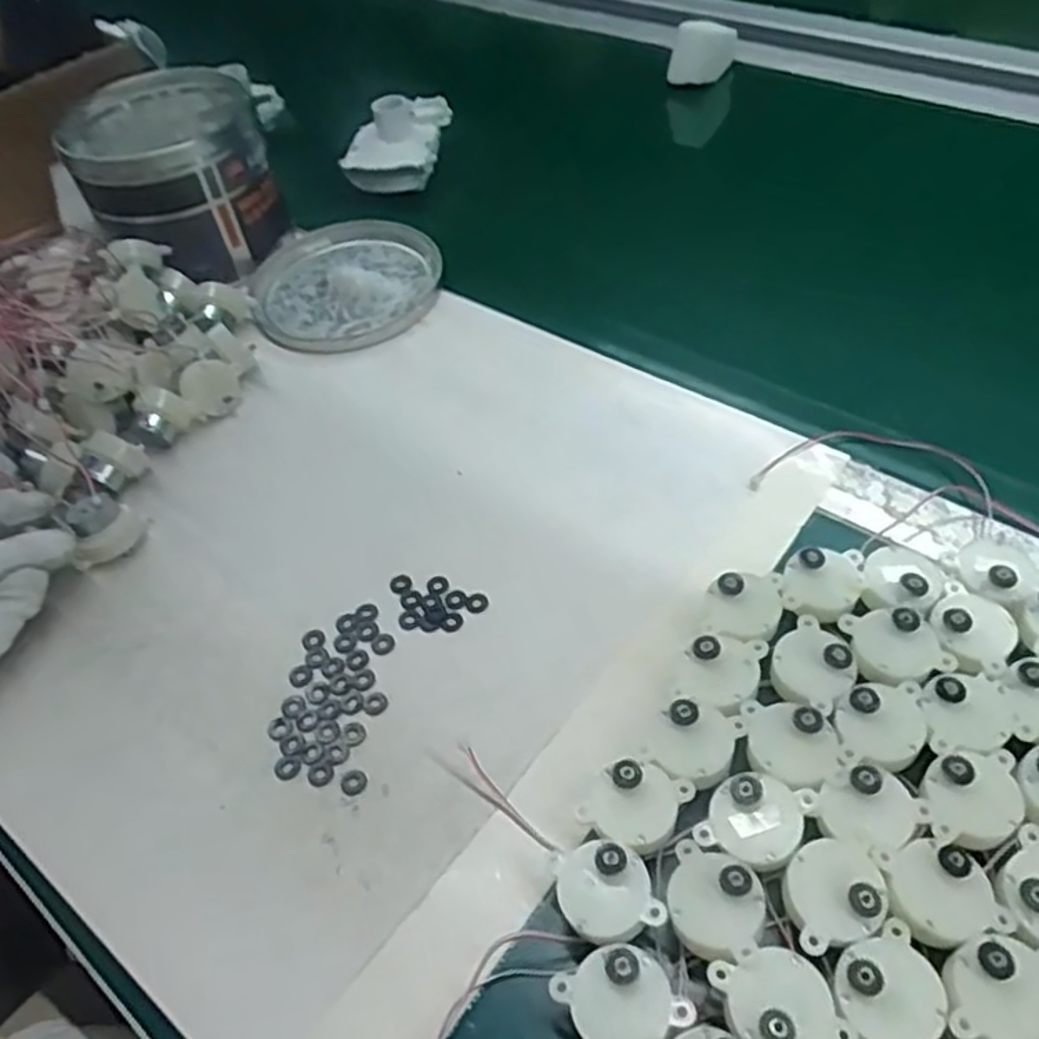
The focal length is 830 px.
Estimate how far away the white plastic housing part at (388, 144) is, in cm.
66.5
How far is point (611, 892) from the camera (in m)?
0.279
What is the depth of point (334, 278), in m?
0.566
